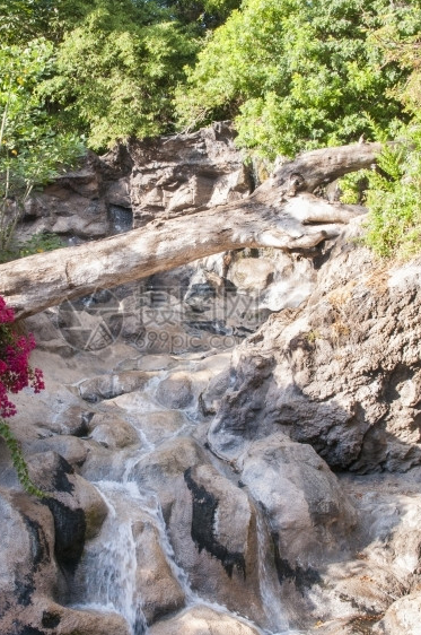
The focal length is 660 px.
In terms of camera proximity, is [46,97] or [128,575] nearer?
[128,575]

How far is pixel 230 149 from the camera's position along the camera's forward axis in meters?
19.4

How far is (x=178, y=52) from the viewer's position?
19607 millimetres

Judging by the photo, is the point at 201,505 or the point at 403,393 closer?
the point at 201,505

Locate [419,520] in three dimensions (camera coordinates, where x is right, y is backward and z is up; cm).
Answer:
(232, -760, -227)

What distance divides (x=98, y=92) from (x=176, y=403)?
38.7 ft

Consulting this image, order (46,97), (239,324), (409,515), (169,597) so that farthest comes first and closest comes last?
(46,97)
(239,324)
(409,515)
(169,597)

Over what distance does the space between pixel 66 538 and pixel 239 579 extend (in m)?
1.85

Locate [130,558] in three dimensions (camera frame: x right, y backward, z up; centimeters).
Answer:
(-83, -672, -247)

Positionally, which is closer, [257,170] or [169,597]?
[169,597]

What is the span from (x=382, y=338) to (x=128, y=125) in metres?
12.7

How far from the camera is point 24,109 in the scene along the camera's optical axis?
12636 mm

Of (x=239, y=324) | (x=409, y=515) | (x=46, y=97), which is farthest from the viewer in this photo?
(x=46, y=97)

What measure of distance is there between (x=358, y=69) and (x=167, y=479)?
1081 centimetres

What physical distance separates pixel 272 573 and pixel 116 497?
1.90 meters

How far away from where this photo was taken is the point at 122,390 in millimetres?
11526

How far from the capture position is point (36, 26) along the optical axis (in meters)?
20.2

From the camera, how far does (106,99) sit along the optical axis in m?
19.1

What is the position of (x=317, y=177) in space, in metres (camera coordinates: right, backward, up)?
(1.75, -11.13, 2.30)

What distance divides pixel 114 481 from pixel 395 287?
4.31 meters

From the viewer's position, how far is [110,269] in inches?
368

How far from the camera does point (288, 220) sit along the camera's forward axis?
1002cm

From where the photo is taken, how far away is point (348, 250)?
9.66 meters
